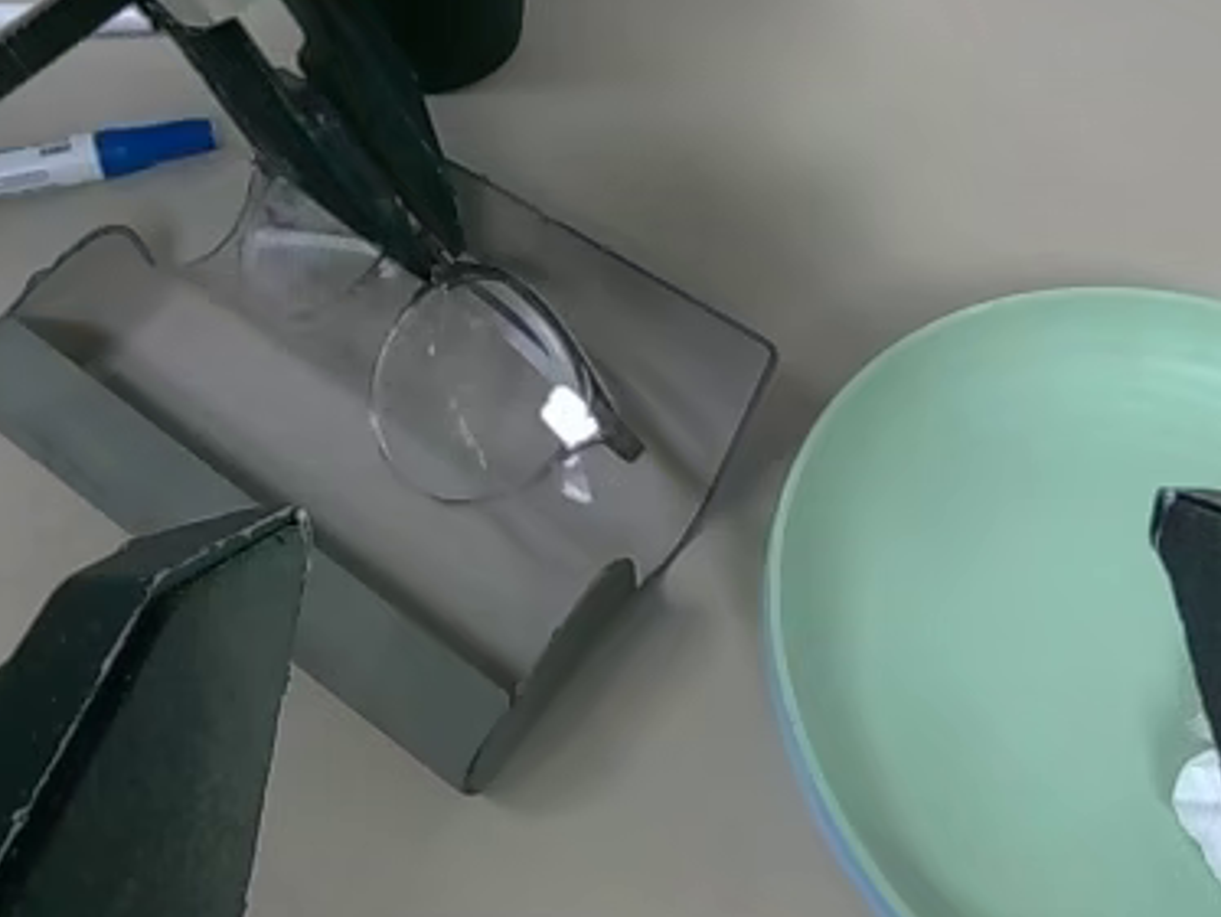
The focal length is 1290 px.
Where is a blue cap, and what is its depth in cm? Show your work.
Location: (132, 148)
Edges: (100, 156), (211, 128)
Size in pixels = sqrt((211 - 100)^2 + (156 - 128)^2) = 114 px
Physical size: about 2.9 cm
Distance = focal length * physical size / size in pixels = 1290 * 2.9 / 114 = 32.8 cm
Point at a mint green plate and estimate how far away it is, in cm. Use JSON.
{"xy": [974, 634], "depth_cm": 27.4}
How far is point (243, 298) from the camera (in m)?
0.308
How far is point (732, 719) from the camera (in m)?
0.263
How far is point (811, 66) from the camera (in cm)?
37.4
